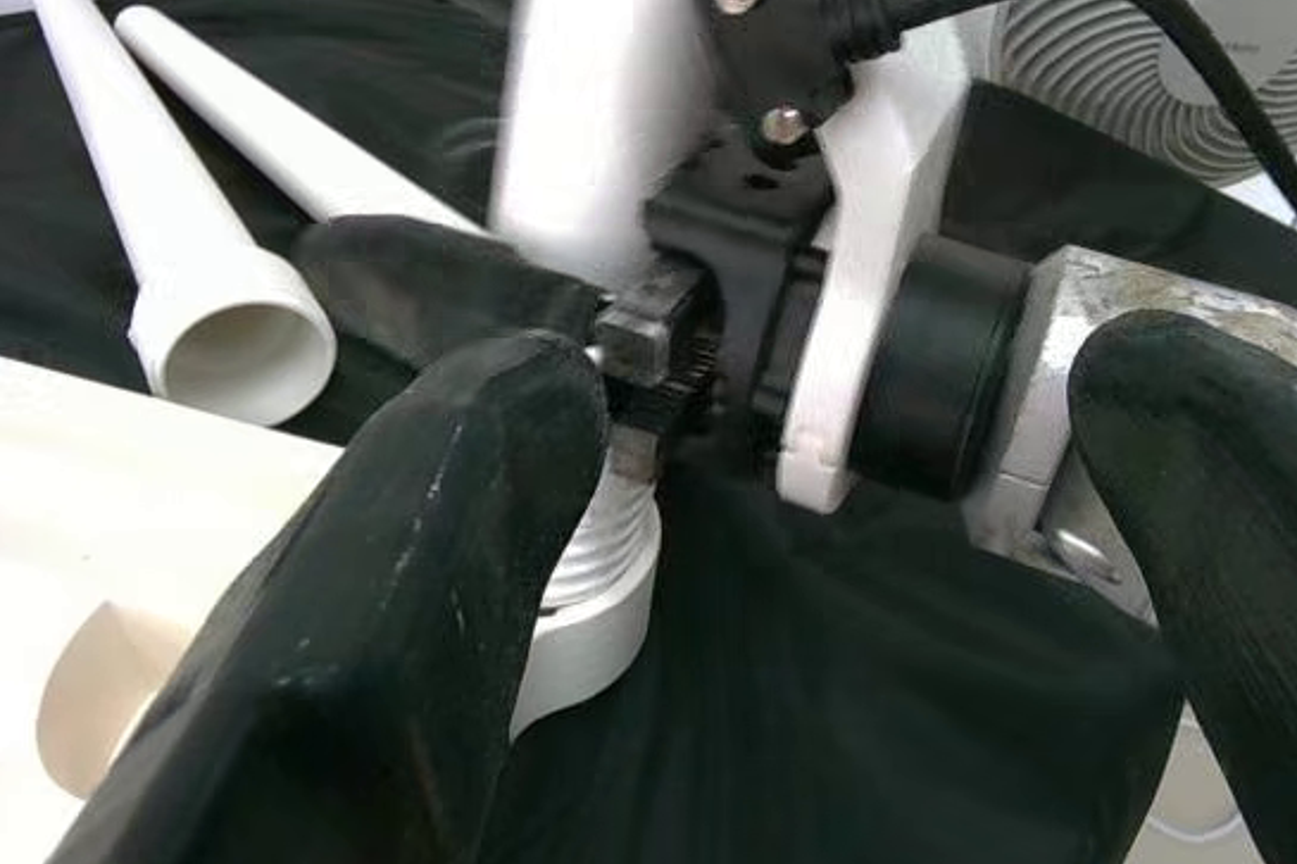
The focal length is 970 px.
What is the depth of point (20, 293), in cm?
35.1
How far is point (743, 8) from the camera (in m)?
0.133
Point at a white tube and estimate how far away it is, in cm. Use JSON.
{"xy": [315, 167], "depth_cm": 39.1}
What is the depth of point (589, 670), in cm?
23.4
